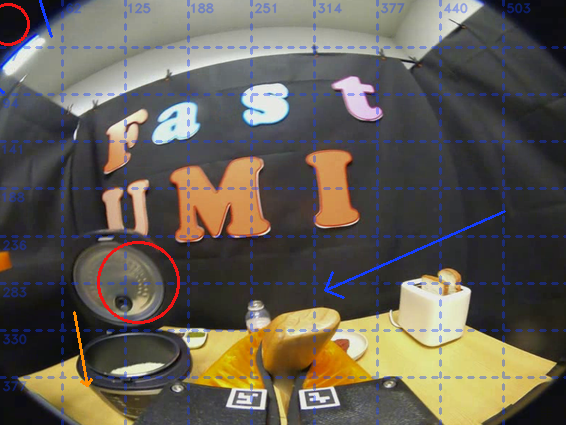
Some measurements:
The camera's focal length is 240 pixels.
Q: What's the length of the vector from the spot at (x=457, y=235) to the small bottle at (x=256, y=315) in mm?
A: approx. 827 mm
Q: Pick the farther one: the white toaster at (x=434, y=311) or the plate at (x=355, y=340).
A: the plate
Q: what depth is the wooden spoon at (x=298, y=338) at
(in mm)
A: approx. 82 mm
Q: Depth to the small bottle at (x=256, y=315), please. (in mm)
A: approx. 495 mm
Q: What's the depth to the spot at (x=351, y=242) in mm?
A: approx. 750 mm
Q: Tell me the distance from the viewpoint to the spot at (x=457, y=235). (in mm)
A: approx. 730 mm
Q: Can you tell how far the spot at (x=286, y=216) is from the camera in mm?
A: approx. 760 mm
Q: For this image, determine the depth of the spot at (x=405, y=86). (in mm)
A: approx. 809 mm
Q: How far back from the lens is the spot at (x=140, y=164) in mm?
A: approx. 795 mm
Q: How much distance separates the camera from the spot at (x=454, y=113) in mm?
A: approx. 682 mm
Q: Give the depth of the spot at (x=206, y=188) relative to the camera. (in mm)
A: approx. 766 mm
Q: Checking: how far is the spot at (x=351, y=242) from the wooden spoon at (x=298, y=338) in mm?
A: approx. 708 mm
